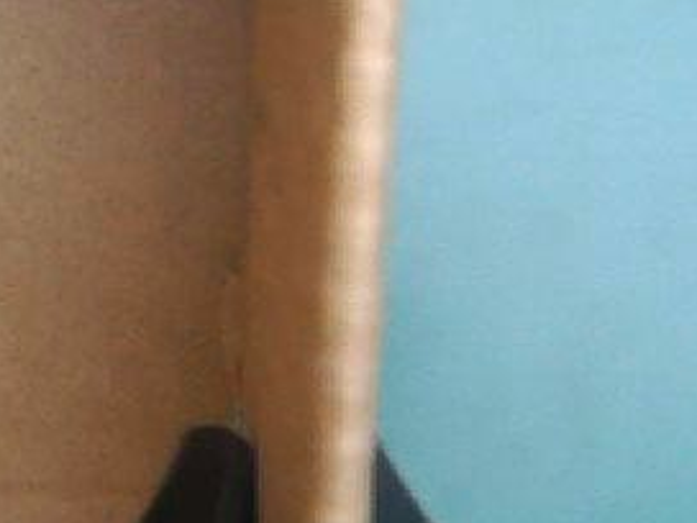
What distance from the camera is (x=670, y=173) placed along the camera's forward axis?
0.195 meters

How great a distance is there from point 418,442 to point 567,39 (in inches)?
2.52

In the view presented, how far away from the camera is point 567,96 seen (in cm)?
19.1

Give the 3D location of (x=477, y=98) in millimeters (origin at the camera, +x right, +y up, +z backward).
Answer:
(19, 24, -188)

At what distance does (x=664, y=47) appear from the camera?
0.633 feet

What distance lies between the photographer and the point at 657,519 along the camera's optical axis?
20.0 cm

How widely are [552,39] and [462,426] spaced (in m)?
0.059

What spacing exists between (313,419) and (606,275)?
125 mm

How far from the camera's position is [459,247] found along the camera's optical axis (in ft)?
0.623

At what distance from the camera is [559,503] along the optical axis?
0.197 metres

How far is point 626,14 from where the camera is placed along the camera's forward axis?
0.628 ft

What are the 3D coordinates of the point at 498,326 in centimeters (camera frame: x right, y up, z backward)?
(2.2, -1.0, -19.2)

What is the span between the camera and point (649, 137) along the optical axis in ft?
0.636

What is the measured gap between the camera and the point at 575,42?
19.0 centimetres

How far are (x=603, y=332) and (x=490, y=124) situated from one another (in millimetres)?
36

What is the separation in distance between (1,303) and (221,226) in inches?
1.22

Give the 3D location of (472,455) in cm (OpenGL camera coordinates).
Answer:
(1.8, -2.9, -19.3)
